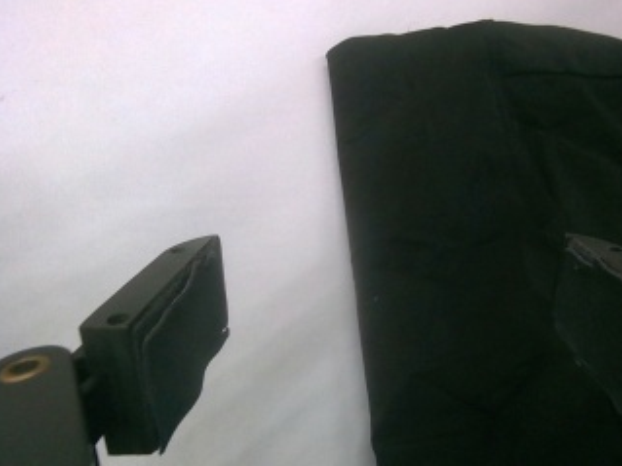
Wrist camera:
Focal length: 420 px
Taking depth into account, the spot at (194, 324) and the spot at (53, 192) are 122 mm apart.
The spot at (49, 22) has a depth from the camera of 216 mm.
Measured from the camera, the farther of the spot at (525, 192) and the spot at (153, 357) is the spot at (525, 192).
